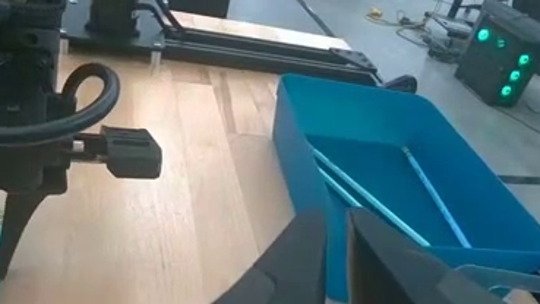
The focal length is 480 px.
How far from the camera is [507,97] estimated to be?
3.184 meters

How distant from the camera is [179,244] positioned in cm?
35.8

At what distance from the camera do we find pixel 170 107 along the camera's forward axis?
20.51 inches

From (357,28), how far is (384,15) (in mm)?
628

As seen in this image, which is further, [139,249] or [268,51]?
[268,51]

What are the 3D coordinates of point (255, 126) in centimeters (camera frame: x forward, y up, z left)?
(53.2, 2.9, 1.6)

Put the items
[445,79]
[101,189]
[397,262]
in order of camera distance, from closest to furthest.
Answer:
[397,262], [101,189], [445,79]

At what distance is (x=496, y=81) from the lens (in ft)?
10.387

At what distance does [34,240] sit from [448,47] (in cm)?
392.1

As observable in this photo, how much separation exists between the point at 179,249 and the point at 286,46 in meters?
0.441

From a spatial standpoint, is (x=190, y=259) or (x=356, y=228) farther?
(x=190, y=259)

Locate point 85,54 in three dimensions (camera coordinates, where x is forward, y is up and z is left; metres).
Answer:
(0.569, 0.116, 0.218)

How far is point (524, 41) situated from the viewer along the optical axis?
9.849 feet

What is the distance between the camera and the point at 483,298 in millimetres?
62

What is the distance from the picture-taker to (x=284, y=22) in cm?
342.0

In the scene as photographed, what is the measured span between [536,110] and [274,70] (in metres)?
3.280

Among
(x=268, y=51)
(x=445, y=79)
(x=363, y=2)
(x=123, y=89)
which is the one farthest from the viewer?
(x=363, y=2)

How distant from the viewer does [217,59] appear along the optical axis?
25.08 inches

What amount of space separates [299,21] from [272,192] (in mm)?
3268

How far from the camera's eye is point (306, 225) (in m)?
0.091

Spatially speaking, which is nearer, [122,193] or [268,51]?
[122,193]

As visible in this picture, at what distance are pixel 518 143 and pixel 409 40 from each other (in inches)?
61.47

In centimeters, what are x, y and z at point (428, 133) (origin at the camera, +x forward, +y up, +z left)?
(52.7, 2.1, -17.8)
